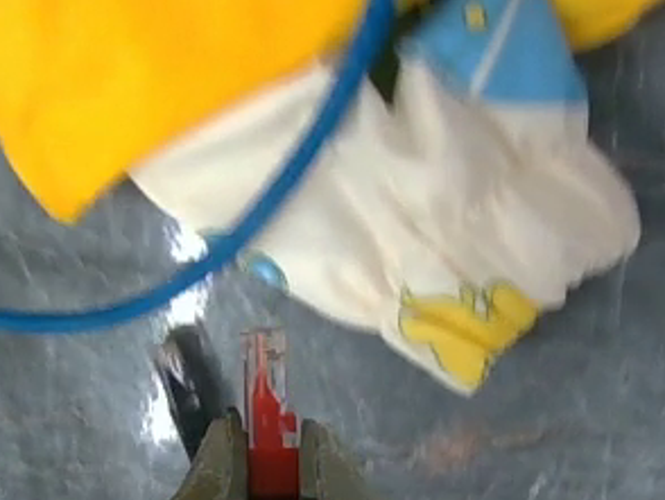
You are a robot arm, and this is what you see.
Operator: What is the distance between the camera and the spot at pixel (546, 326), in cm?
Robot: The depth is 23.7 centimeters.
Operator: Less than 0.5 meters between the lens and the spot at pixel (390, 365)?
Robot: yes
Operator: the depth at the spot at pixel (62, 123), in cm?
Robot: Its depth is about 21.9 centimeters.
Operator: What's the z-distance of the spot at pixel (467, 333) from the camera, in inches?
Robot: 8.0 inches or so.
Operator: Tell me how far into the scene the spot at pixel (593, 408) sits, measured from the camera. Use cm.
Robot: It's roughly 23.8 centimeters from the lens.
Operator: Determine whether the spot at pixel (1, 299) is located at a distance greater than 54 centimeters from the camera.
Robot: no
